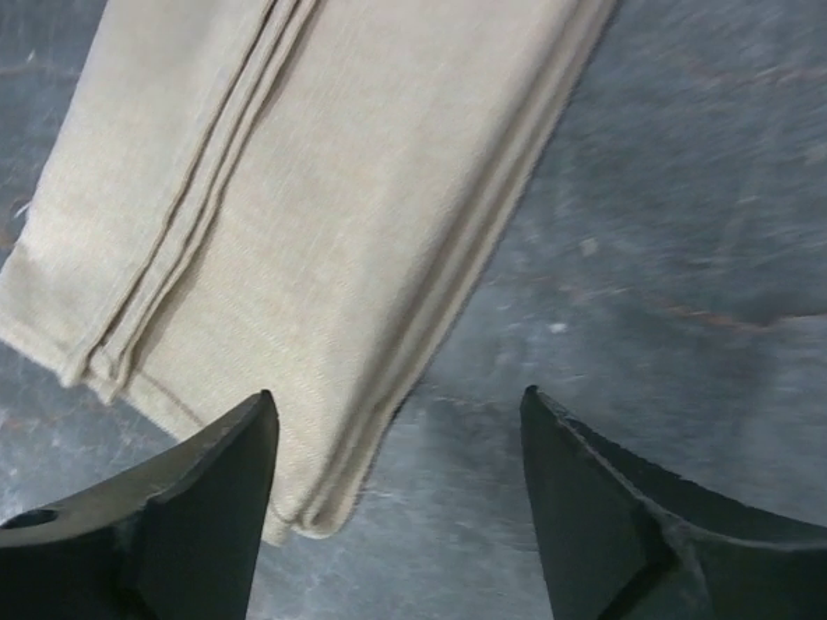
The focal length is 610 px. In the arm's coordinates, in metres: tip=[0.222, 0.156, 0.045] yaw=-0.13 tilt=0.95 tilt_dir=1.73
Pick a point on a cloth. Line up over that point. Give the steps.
Cloth: at (302, 138)
Spot straight below the gripper: (446, 393)
Offset right in the image ~ -0.048 m
Offset up in the image ~ 0.082 m
Image right, in the arm's axes = (cos(yaw), sin(yaw)) = (cos(-0.13), sin(-0.13)) = (0.992, -0.130)
Image up, in the arm's axes = (-sin(yaw), cos(yaw)) = (0.130, 0.992)
Move = offset right * image right + offset up * image up = -0.048 * (0.992, -0.130) + 0.082 * (0.130, 0.992) = (-0.037, 0.088) m
Target = tip + move = (0.222, 0.156) + (-0.037, 0.088) = (0.185, 0.244) m
Length of the move = sqrt((-0.037)**2 + 0.088**2) = 0.095 m
Lined up to begin with (within 0.02 m)? 0.095 >= 0.02, so no
